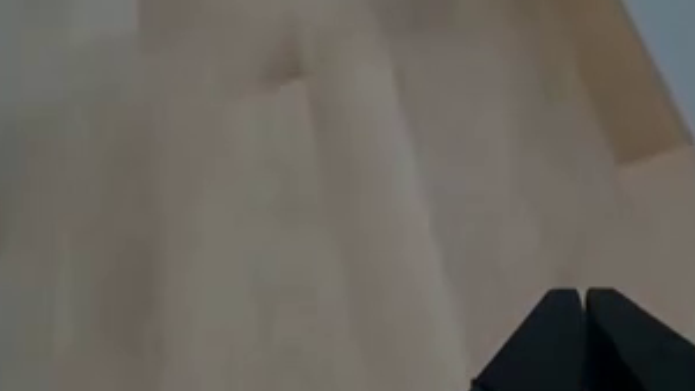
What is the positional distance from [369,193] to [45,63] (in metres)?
0.223

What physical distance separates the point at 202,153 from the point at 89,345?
0.102 metres

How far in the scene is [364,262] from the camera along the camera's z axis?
337mm

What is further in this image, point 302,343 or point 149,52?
point 149,52

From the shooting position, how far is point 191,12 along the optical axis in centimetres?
44.5

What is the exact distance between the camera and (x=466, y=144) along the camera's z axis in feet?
1.129

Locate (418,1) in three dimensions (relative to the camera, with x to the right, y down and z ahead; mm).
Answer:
(37, -101, 392)

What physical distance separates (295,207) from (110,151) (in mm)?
114

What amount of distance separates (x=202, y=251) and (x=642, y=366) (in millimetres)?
311

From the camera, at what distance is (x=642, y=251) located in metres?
0.292

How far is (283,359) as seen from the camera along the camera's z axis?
0.330 m

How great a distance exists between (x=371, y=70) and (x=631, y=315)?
305 mm

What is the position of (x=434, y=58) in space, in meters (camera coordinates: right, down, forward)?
(0.044, -0.068, 0.372)

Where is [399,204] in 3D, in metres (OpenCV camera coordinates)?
(0.025, 0.004, 0.343)

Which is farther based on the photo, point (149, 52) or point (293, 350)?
point (149, 52)

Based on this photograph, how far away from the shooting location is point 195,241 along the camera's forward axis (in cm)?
37.4

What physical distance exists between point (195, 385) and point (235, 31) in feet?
0.625

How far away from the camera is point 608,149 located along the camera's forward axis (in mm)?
317

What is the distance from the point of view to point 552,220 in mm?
313

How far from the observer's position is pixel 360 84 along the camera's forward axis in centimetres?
38.1
